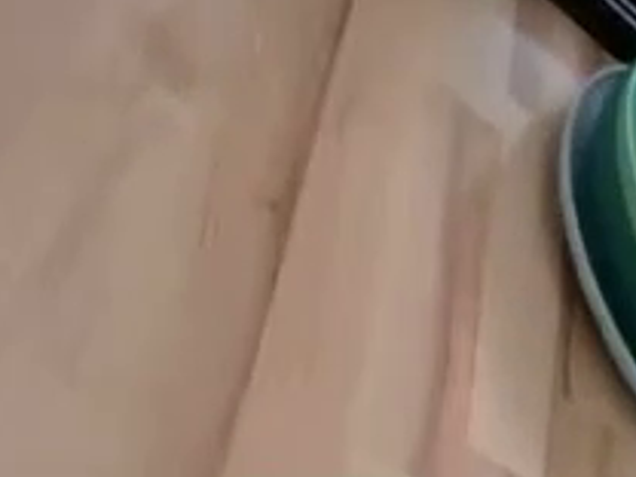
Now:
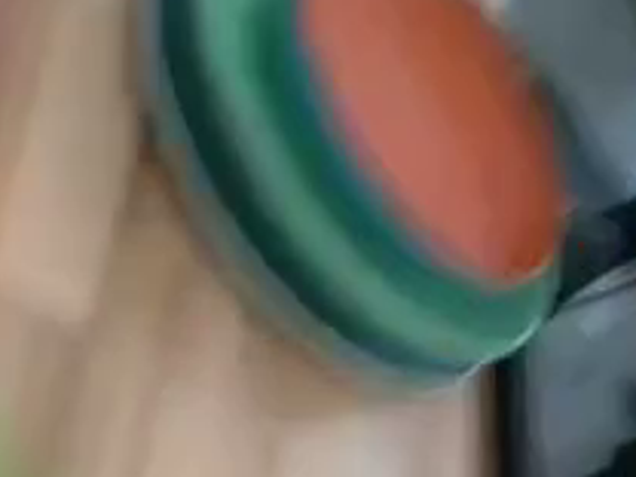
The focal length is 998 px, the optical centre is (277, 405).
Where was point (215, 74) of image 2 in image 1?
out of view
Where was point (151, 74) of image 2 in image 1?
[574, 242]
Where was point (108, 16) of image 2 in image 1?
[528, 189]
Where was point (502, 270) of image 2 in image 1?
out of view
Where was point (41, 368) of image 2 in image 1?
out of view
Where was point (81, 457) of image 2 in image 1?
out of view
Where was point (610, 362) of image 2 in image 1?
out of view
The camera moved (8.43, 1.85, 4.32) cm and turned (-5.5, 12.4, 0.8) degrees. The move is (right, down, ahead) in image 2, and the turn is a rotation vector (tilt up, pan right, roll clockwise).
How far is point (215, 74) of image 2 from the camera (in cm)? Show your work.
Same point in image 1: out of view, so can't triangulate
Depth ~ 38.2 cm
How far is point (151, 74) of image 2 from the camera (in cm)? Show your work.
Same point in image 1: (574, 242)
Lens distortion: small
Without the rotation = (574, 242) rotated by (5.5, -12.4, -0.8) degrees = (350, 147)
Disparity in x = 350 - 151 = 199 px
Pixels from centre = 350 - 277 = 73 px
Depth = (focal length * move right - pixels from centre * move ahead) / disparity = (998 * 8.43 - 73 * 4.32) / 199 = (8413.14 - 315.36) / 199 = 8097.78 / 199 = 40.7 cm
